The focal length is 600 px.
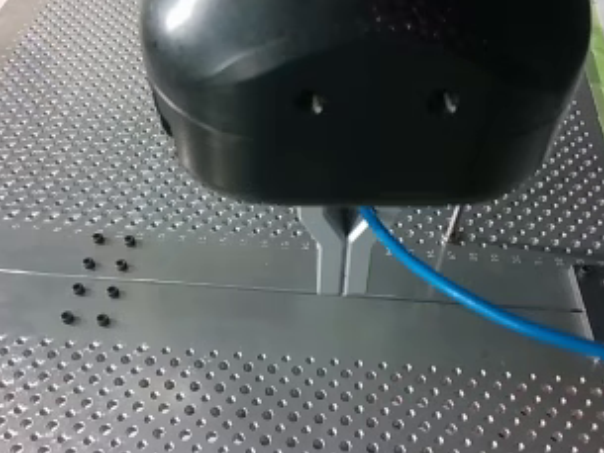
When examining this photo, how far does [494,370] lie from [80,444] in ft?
1.07

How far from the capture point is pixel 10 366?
1.571 ft

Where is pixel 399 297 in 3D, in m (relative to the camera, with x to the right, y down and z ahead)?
(0.087, 0.064, 0.537)

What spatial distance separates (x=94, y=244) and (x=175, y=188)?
4.02 inches

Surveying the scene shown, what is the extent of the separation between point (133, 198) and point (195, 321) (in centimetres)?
16.7

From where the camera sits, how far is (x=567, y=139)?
69.4 cm

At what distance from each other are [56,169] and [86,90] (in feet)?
0.46

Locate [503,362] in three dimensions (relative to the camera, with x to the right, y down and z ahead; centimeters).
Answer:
(16.7, 11.3, 49.5)

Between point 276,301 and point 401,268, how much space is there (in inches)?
4.81

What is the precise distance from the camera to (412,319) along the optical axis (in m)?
0.52

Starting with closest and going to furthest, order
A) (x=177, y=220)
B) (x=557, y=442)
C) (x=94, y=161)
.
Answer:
(x=557, y=442) → (x=177, y=220) → (x=94, y=161)

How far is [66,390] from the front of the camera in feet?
1.53

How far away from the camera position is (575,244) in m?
0.59

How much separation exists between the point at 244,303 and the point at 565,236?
321mm

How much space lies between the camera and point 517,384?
48.2 centimetres

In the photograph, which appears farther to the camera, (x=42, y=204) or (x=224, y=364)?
(x=42, y=204)

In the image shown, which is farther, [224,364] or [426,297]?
[426,297]

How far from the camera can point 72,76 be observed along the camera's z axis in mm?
750

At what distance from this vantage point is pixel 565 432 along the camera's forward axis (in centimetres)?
45.5

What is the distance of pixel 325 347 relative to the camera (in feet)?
1.64

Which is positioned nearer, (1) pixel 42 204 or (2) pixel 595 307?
(2) pixel 595 307

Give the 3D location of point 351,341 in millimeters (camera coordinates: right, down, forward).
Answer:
(42, 97, 505)

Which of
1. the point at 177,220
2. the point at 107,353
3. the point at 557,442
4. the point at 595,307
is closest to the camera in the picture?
the point at 557,442
